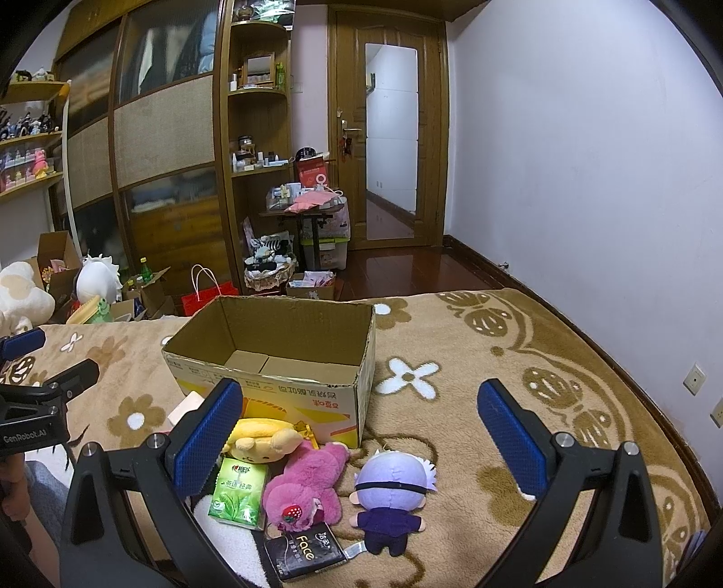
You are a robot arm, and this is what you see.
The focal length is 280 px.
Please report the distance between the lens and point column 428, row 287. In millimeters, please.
Approximately 1649 millimeters

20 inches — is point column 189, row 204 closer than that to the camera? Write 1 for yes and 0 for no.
0

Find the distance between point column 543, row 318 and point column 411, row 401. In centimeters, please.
Approximately 38.2 centimeters

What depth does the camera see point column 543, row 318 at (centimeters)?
Approximately 50.8 centimeters

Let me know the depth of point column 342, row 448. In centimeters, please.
Approximately 26.5 centimeters

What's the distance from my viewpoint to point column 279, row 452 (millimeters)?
Approximately 216 millimeters

